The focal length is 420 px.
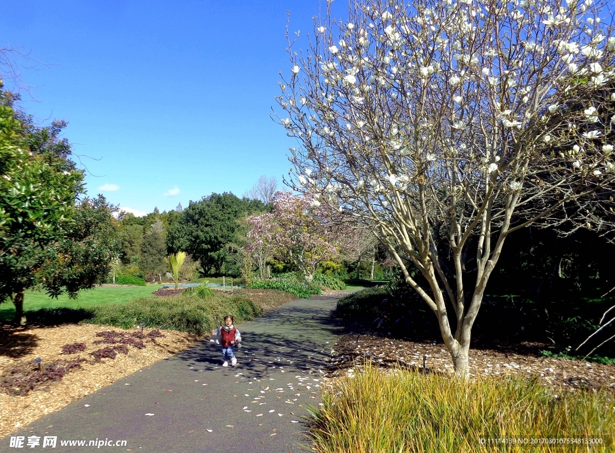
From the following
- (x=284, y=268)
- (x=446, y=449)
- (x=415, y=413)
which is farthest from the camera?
(x=284, y=268)

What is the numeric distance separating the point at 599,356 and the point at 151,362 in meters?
7.73

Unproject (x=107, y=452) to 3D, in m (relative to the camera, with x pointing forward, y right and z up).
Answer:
(3.97, -1.88, -2.13)

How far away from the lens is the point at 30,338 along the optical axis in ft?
26.4

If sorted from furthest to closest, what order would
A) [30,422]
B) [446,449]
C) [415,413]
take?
[30,422] > [415,413] > [446,449]

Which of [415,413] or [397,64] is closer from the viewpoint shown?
[415,413]

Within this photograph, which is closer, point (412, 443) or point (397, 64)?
point (412, 443)

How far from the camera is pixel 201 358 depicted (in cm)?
816

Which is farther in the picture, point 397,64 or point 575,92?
point 397,64

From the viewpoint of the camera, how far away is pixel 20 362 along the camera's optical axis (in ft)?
21.5

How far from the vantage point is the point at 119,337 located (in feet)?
27.9

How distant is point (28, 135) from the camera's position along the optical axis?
24.9 ft

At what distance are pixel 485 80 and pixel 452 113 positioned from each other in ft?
1.86

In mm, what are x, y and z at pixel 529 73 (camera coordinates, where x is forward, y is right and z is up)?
(5008, 2643, 1820)

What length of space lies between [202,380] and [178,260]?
17.1m

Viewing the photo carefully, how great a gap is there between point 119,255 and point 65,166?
7.26 ft

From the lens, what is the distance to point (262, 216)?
86.2 ft

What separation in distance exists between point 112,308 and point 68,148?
3999 mm

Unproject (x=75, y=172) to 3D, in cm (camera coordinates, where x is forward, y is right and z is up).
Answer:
(712, -393, 91)

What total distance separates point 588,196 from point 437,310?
128 inches

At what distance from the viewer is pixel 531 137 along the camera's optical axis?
4852mm

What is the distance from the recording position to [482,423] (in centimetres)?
352

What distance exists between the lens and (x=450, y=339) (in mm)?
5711
